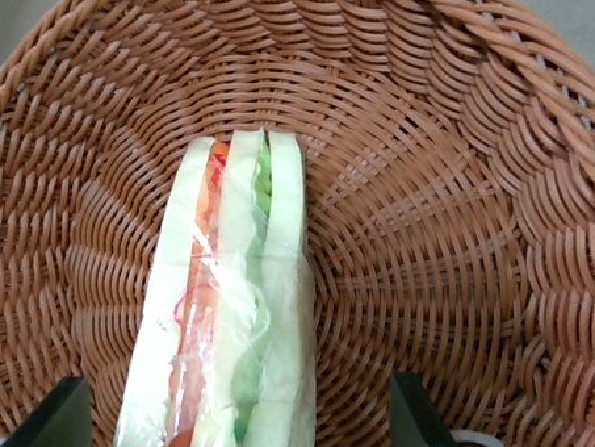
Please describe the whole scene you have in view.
I'm looking down into a brown woven basket that fills most of the view. Inside it, left of centre, is a sandwich in clear plastic with pale bread and red and green layers. My two dark gripper fingers show at the bottom, and a bit of grey surface is visible beyond the rim at the top corners.

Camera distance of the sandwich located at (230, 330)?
Roughly 0.151 meters from the viewpoint.

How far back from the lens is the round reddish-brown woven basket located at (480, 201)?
I'd estimate 0.204 meters.

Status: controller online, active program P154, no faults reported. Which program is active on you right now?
Program P154.

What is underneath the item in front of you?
It is resting on the woven bottom of a brown basket.

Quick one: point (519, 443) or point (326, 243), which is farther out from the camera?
Point (326, 243), by depth.

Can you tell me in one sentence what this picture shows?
A sandwich in clear wrapping lies inside a round, brown woven basket, with dark gripper fingers at the bottom edge of the view.

